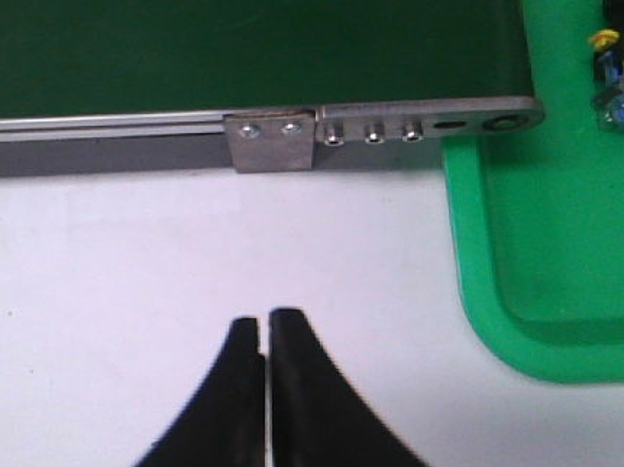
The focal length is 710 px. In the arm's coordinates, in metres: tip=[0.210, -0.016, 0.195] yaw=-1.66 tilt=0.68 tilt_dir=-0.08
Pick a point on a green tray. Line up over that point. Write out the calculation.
Green tray: at (591, 230)
Spot straight below the gripper: (282, 395)
Offset right in the image: about 0.133 m
Offset up in the image: about 0.065 m
Image right, in the arm's axes = (cos(yaw), sin(yaw)) = (cos(-1.66), sin(-1.66)) = (-0.089, -0.996)
Image up, in the arm's axes = (-sin(yaw), cos(yaw)) = (0.996, -0.089)
Move = offset right * image right + offset up * image up = 0.133 * (-0.089, -0.996) + 0.065 * (0.996, -0.089) = (0.053, -0.138) m
Target = tip + move = (0.210, -0.016) + (0.053, -0.138) = (0.263, -0.154) m
Distance to move = sqrt(0.053^2 + (-0.138)^2) = 0.148 m
Already lined up (within 0.02 m)? 0.148 >= 0.02, so no
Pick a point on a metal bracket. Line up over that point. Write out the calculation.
Metal bracket: at (267, 140)
Spot straight below the gripper: (282, 395)
Offset right in the image: about -0.003 m
Offset up in the image: about 0.091 m
Image right, in the arm's axes = (cos(yaw), sin(yaw)) = (cos(-1.66), sin(-1.66)) = (-0.089, -0.996)
Image up, in the arm's axes = (-sin(yaw), cos(yaw)) = (0.996, -0.089)
Move = offset right * image right + offset up * image up = -0.003 * (-0.089, -0.996) + 0.091 * (0.996, -0.089) = (0.091, -0.005) m
Target = tip + move = (0.210, -0.016) + (0.091, -0.005) = (0.301, -0.021) m
Distance to move = sqrt(0.091^2 + (-0.005)^2) = 0.091 m
Already lined up (within 0.02 m)? 0.091 >= 0.02, so no
